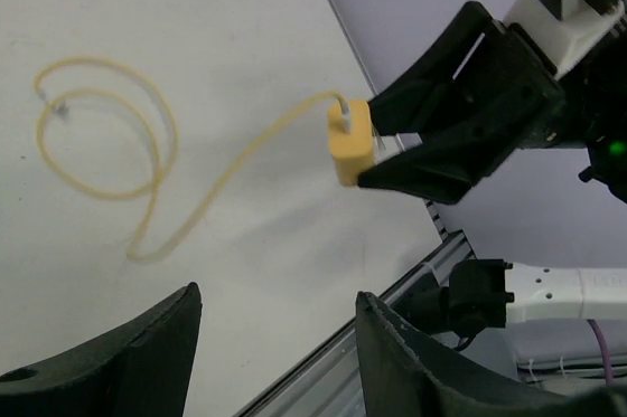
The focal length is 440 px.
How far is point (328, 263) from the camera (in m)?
0.568
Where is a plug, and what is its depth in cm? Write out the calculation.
Pixel: (349, 145)
Edges: (328, 143), (372, 139)
Size in pixels = √((372 - 328)² + (143 - 139)²) = 44 px
Real size ≈ 2.8 cm
Depth = focal length × real size / size in pixels = 440 × 2.8 / 44 = 28.0 cm
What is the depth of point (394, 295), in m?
0.633
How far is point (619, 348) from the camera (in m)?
0.739
